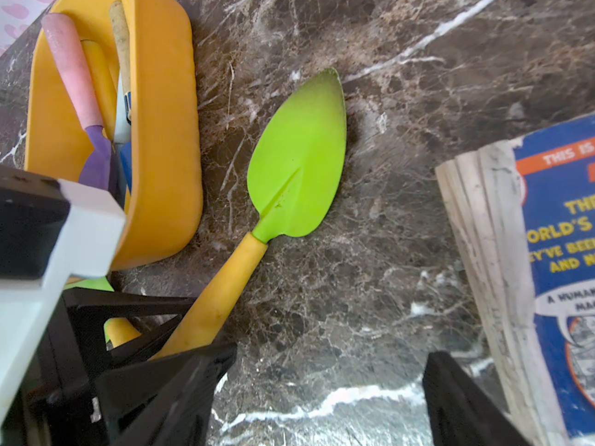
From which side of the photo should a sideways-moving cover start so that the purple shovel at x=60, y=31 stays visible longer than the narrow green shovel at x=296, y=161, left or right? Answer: right
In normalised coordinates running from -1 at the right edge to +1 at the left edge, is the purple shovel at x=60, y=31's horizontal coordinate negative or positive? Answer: positive
